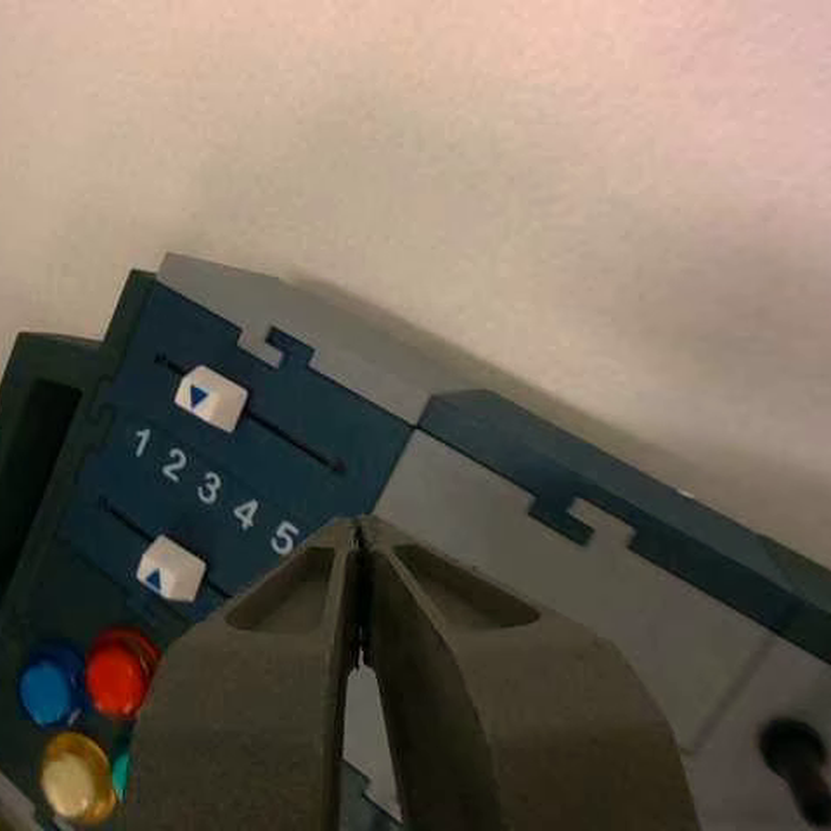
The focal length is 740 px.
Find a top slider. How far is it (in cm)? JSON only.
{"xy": [212, 399], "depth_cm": 21.5}
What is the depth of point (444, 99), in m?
0.283
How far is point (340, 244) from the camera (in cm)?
30.4
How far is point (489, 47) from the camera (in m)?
0.275
